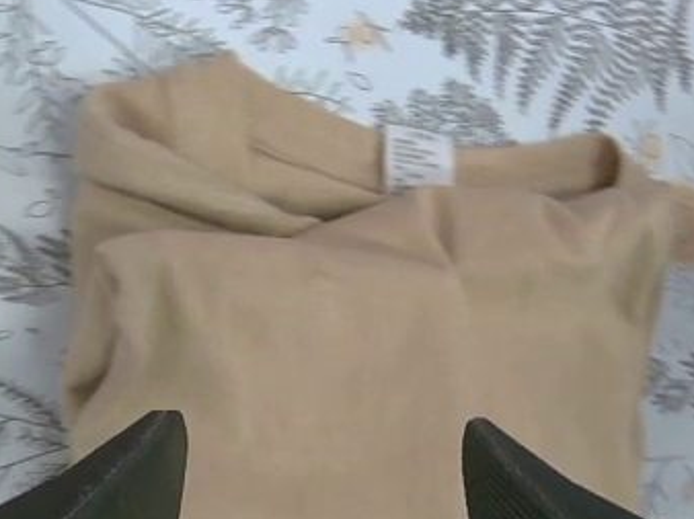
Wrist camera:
Operator: If we only count the gripper's forward direction, how far is the tan cloth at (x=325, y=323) from the fingertips, in inches? Roughly is fine.
Robot: Approx. 3in
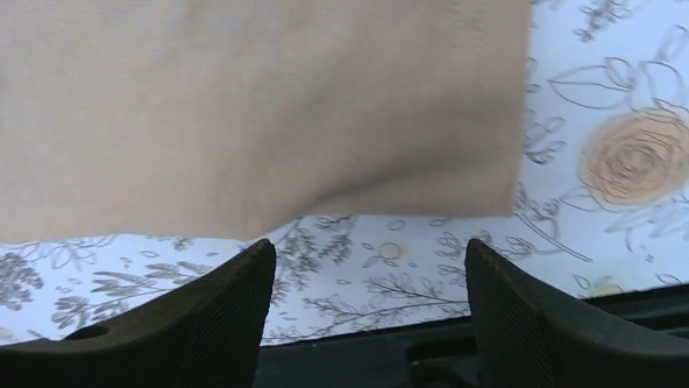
Operator: If we only count the gripper's forward direction, how far is the tan cloth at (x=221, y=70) from the fingertips, in inches? Roughly is fine.
Robot: Approx. 2in
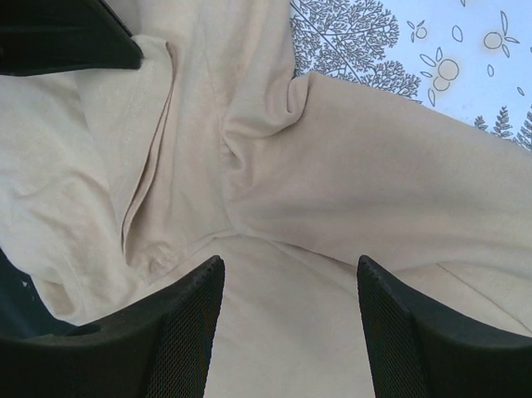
Operator: If we only count the gripper's forward direction, how far is the tan cloth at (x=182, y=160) from the fingertips, in inches? Roughly is fine.
Robot: Approx. 4in
